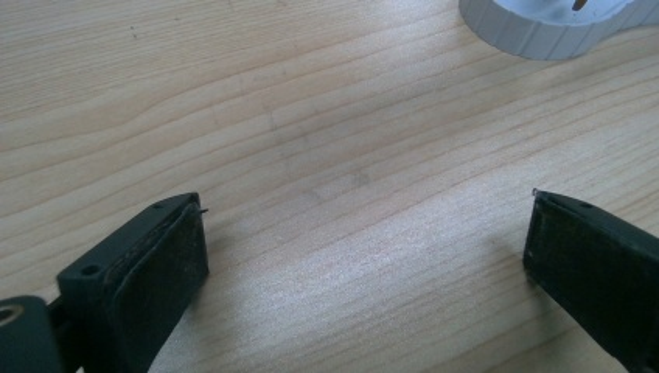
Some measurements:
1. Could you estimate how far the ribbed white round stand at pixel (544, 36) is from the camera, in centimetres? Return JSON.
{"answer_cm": 12.4}
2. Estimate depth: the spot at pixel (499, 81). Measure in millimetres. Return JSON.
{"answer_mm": 128}
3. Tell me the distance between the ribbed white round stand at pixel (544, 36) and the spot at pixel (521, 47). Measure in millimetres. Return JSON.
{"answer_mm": 8}
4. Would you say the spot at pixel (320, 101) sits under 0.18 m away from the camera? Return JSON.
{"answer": true}
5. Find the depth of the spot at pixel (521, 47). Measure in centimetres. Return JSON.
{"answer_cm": 13.1}
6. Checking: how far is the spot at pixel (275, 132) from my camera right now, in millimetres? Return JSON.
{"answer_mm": 118}
